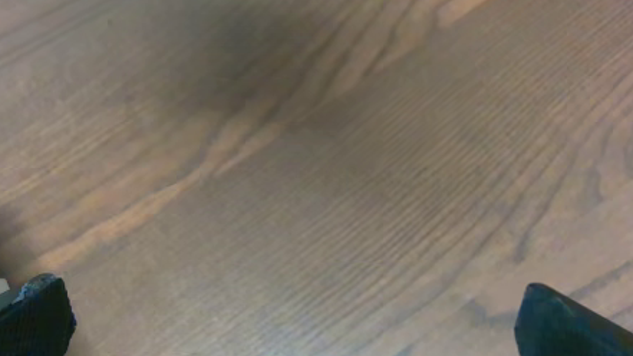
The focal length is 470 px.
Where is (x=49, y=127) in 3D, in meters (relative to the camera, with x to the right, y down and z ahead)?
(-0.226, -0.043, 0.377)

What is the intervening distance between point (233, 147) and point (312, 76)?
0.288 ft

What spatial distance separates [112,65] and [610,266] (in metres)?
0.420

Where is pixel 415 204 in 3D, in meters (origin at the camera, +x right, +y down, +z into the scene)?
(0.074, 0.019, 0.358)

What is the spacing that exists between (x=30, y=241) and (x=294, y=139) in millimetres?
223

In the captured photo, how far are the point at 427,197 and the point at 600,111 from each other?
155 mm

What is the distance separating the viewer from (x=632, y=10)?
0.394 meters

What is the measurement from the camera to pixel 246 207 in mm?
359

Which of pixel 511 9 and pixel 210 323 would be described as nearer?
pixel 210 323

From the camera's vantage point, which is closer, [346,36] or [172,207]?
[172,207]

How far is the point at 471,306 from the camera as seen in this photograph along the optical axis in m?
0.341

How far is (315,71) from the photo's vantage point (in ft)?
1.263

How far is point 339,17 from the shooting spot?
0.396 meters

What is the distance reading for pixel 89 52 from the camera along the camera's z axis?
15.45 inches

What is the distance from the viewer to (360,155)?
1.206 ft

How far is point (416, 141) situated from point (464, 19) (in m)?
0.118

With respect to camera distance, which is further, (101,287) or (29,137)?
(29,137)

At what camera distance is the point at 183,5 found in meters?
0.402

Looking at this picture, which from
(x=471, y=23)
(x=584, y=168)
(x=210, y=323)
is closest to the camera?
(x=210, y=323)

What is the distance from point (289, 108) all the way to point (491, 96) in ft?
0.533

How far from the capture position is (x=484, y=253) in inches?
13.78

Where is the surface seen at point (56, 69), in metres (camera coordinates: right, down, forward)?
(-0.228, -0.095, 0.389)

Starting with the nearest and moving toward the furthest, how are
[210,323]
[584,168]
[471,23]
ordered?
[210,323] < [584,168] < [471,23]
